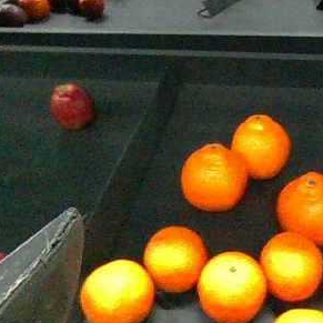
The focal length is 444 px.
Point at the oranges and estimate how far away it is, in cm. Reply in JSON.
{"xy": [230, 285], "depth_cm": 47.6}
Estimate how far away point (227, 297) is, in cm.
47.2
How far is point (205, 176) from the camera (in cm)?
61.1
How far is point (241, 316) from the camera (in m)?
0.472
